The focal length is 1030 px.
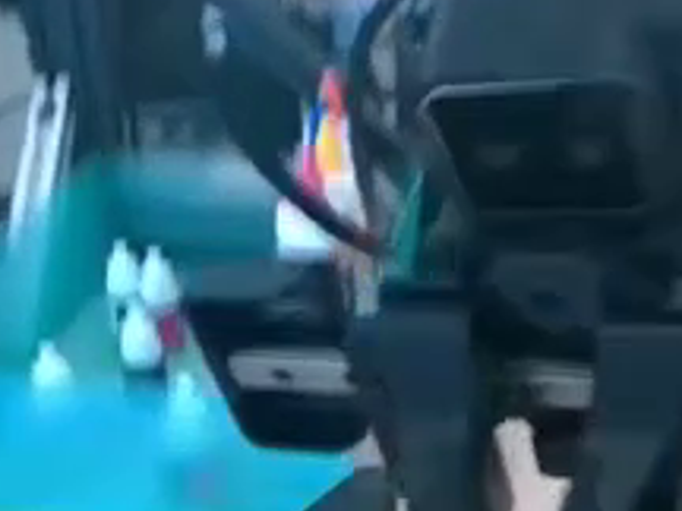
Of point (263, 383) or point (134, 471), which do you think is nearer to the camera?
point (263, 383)

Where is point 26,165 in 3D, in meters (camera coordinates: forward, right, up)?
(0.562, -0.161, 0.045)

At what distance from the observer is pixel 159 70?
1.950ft

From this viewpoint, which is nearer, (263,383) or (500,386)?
(500,386)

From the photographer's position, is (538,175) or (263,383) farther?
(263,383)

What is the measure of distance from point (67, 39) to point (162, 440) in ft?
0.947

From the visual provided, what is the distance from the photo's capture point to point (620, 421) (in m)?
0.190

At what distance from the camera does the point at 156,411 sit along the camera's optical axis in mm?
359

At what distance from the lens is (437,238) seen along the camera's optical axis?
233 mm

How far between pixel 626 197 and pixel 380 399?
67 millimetres

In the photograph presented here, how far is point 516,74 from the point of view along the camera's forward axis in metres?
0.195

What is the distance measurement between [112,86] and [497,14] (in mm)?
415

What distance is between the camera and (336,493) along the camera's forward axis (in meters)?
0.097

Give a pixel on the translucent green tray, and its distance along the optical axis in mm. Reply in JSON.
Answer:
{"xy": [29, 408], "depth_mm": 367}

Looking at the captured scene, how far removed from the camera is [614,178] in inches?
8.13

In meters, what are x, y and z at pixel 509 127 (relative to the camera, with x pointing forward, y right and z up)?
(0.204, 0.034, 0.025)

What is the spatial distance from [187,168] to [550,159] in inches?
15.72

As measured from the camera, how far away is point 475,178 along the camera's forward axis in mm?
217
